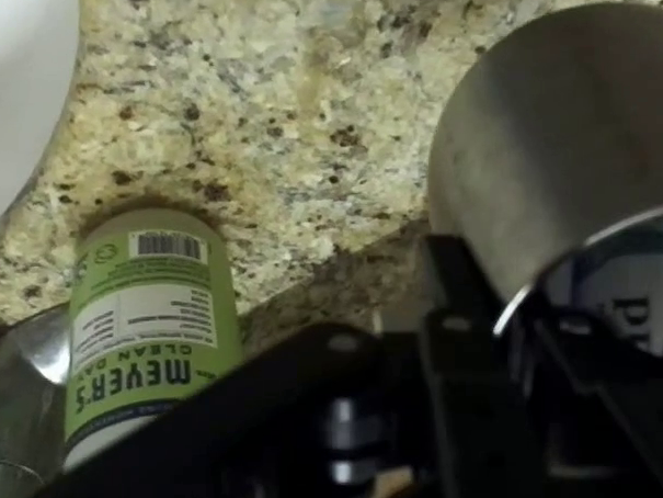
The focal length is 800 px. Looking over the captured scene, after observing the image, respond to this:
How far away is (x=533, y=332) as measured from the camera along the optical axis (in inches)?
5.31

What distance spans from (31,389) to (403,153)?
20.2cm

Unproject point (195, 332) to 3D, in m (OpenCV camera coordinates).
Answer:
(-0.051, 0.031, 0.305)

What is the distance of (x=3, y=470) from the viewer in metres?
0.352

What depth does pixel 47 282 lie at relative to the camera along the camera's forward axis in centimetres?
36.9

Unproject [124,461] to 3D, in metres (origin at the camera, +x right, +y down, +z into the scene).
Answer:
(-0.024, 0.024, 0.095)

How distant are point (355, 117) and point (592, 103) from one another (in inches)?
7.42

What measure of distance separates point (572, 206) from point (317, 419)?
5.7cm

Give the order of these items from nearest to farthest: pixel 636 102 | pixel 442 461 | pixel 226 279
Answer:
pixel 442 461 → pixel 636 102 → pixel 226 279

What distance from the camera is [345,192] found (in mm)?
360

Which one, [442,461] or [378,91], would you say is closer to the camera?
[442,461]

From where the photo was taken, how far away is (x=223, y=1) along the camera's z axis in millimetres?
278

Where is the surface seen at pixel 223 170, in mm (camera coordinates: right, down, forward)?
(-46, -33, 337)

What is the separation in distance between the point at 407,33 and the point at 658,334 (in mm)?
187

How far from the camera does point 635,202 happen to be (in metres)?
0.129

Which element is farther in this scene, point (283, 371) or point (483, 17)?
point (483, 17)

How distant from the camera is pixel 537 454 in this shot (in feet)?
0.300

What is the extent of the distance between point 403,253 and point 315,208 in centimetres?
5.0

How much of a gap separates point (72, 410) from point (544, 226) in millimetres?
212

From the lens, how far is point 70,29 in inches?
10.83

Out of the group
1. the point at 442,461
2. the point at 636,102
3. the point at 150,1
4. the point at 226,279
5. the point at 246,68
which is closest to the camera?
the point at 442,461

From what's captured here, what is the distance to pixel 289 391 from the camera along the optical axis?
10.9 cm

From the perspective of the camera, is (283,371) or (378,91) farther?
(378,91)
